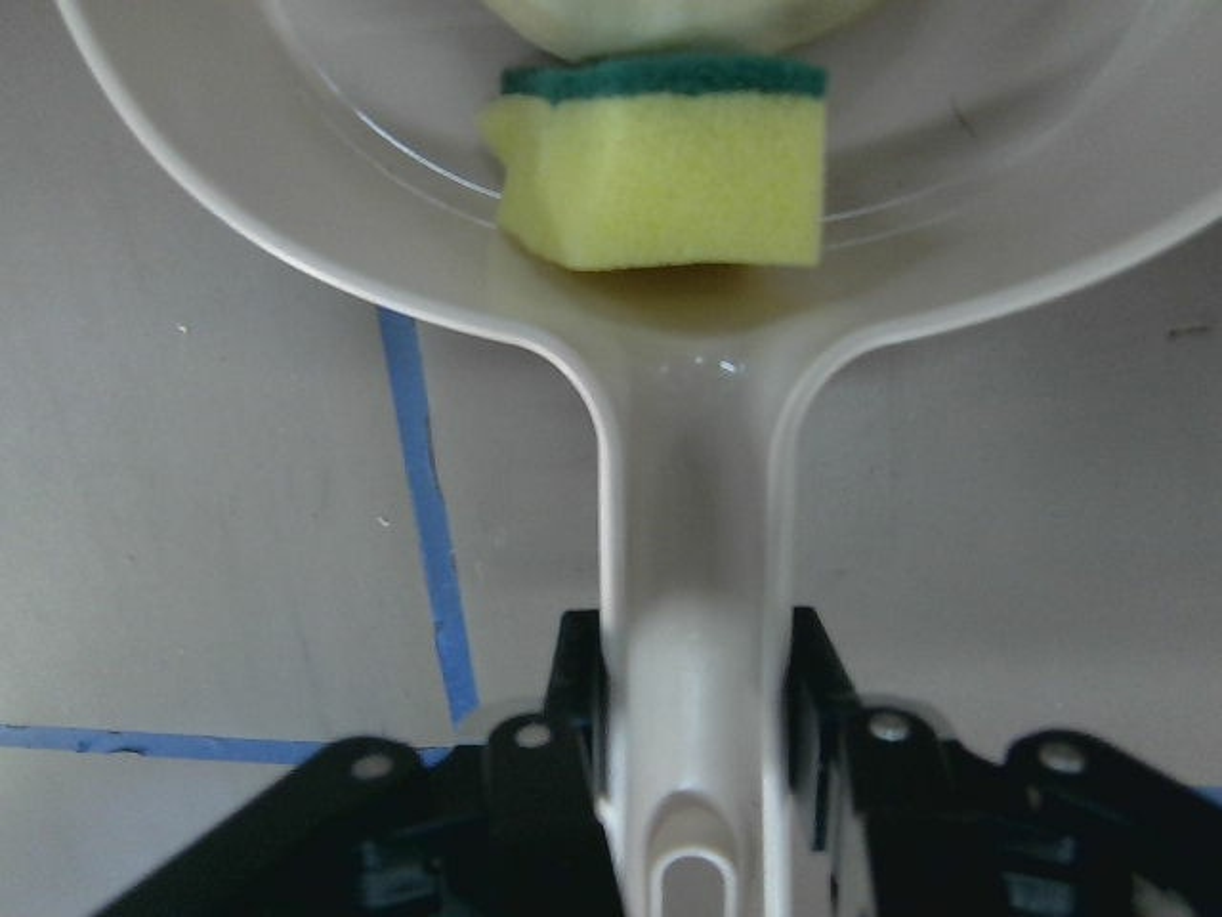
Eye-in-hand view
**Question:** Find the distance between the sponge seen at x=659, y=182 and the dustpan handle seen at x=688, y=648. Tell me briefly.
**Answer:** About 3.1 inches, straight-line.

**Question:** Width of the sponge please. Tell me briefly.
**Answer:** Somewhere near 1.4 inches.

